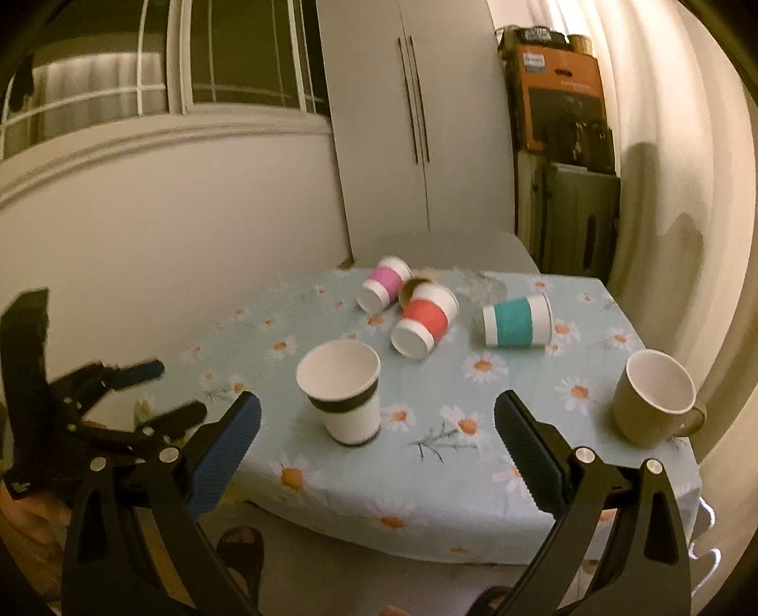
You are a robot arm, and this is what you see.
Q1. A sideways reach starts at the black-and-white paper cup at (338, 375) and ends at the teal-banded cup at (522, 321). Which image direction is that, right or left?
A1. right

Q2. Viewing this photo the right way up, on which side of the black-and-white paper cup at (338, 375) does the teal-banded cup at (522, 321) appear: right or left?
A2. right

